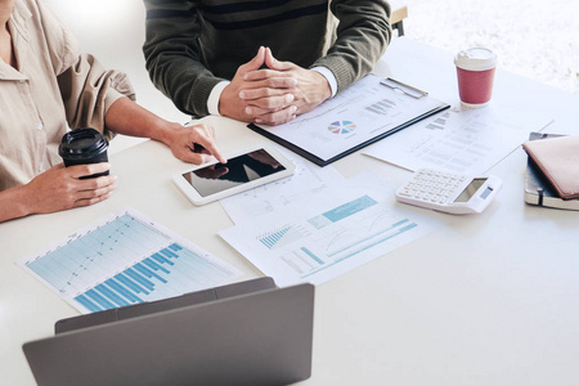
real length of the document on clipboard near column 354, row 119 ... 0.31 m
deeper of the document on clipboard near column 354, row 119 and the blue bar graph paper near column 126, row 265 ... the document on clipboard
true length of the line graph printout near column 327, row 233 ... 0.27 m
